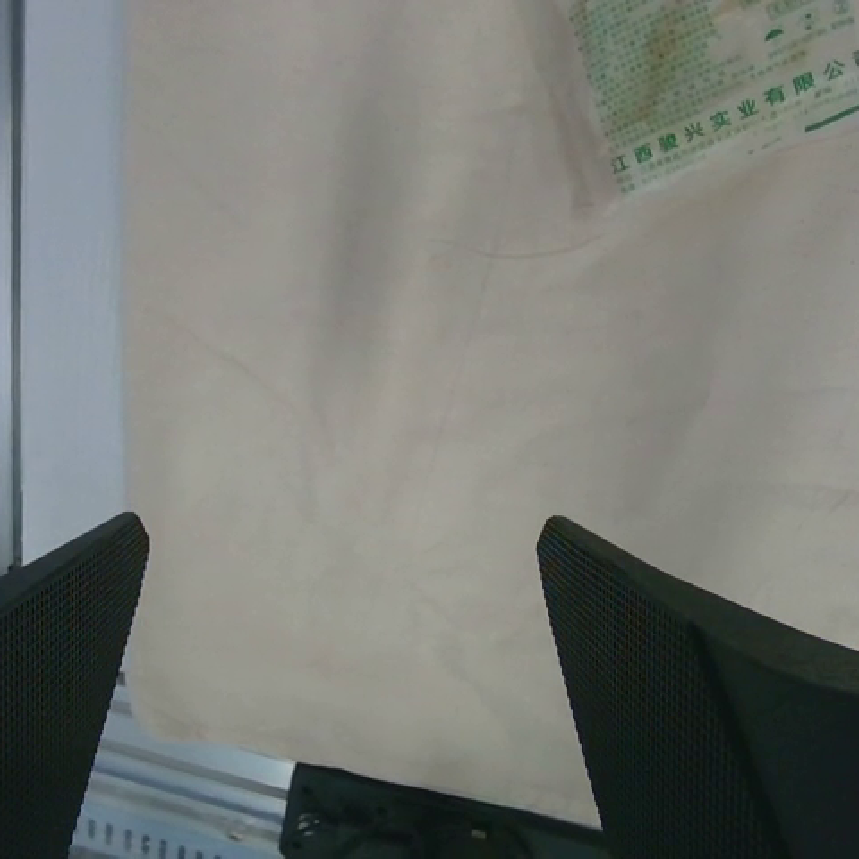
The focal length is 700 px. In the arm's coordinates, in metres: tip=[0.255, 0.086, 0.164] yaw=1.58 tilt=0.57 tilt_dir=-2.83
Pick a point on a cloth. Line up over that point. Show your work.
Cloth: pixel (383, 371)
Going straight down, the gripper lands at: (413, 374)
Offset right in the image ~ -0.012 m
Offset up in the image ~ 0.001 m
Image right, in the arm's axes = (cos(yaw), sin(yaw)) = (cos(1.58), sin(1.58)) = (-0.009, 1.000)
Image up, in the arm's axes = (-sin(yaw), cos(yaw)) = (-1.000, -0.009)
Move = offset right * image right + offset up * image up = -0.012 * (-0.009, 1.000) + 0.001 * (-1.000, -0.009) = (-0.001, -0.012) m
Goal = tip + move = (0.255, 0.086) + (-0.001, -0.012) = (0.254, 0.074) m
Length of the move = sqrt((-0.001)**2 + (-0.012)**2) = 0.012 m
Lined up before the move (within 0.02 m)? 0.012 < 0.02, so yes
